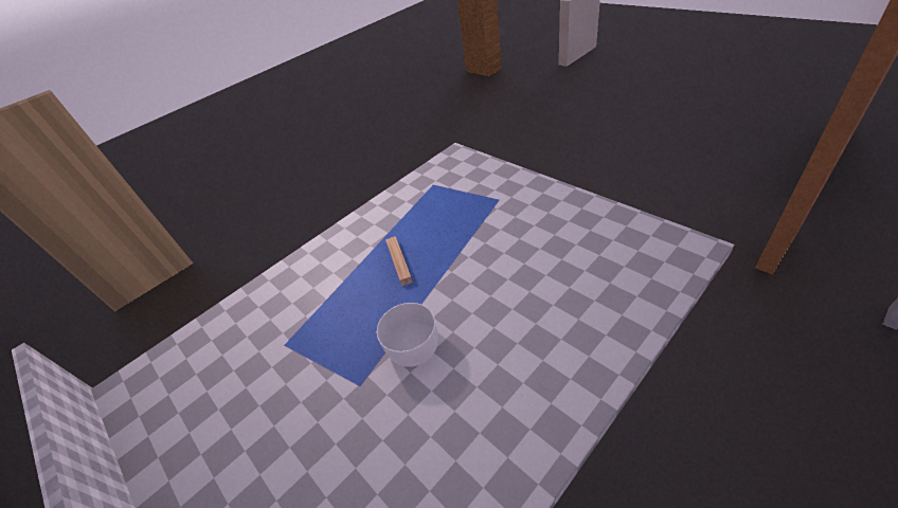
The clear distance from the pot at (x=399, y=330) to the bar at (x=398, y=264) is 10 cm.
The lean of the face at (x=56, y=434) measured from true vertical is 0°.
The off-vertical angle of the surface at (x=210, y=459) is 90°.
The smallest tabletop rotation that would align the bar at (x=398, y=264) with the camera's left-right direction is 71°.
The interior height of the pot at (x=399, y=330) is 6 cm.
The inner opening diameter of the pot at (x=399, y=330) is 11 cm.
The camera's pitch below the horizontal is 44°.
